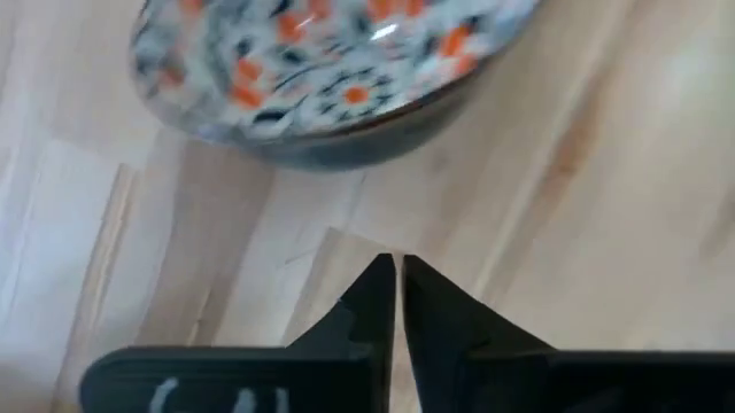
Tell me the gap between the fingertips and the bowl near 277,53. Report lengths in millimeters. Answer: Close to 105mm.
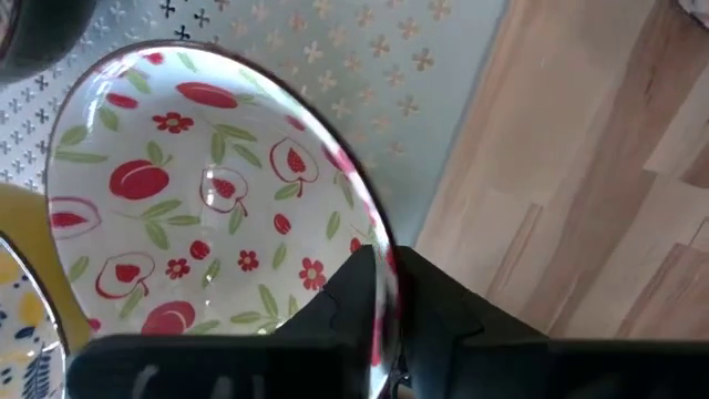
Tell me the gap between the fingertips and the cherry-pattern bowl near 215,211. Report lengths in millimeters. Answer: Close to 77mm.
